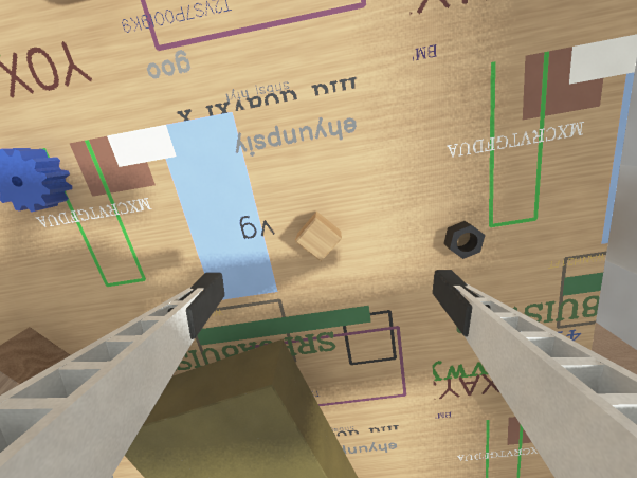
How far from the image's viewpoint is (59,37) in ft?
0.51

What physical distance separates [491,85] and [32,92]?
254 mm

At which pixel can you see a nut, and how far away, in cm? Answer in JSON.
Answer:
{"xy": [470, 245], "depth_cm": 18.0}

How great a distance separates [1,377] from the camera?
7.52 inches

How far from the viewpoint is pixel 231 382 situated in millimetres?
191

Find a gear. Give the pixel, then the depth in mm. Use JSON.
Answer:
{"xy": [28, 179], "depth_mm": 166}

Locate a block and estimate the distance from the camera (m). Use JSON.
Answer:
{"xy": [319, 236], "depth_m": 0.168}

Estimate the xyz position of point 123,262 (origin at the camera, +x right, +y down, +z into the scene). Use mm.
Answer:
(-131, 16, 198)

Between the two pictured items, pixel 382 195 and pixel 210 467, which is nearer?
pixel 382 195

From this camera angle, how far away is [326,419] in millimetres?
238

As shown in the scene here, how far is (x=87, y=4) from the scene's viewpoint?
150mm

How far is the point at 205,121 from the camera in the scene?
0.546 ft

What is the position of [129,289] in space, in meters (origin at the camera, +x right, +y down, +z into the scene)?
(-0.131, 0.035, 0.204)

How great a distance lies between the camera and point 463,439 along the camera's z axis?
0.24m

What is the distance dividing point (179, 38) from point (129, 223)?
0.11 meters

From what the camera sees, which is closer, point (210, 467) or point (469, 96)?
point (469, 96)

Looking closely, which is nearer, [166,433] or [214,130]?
[214,130]

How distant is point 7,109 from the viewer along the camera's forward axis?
0.17 m

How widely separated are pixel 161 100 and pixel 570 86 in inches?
8.87

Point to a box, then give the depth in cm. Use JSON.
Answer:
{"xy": [241, 431], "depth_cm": 18.6}

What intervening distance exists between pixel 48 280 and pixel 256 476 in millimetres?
197
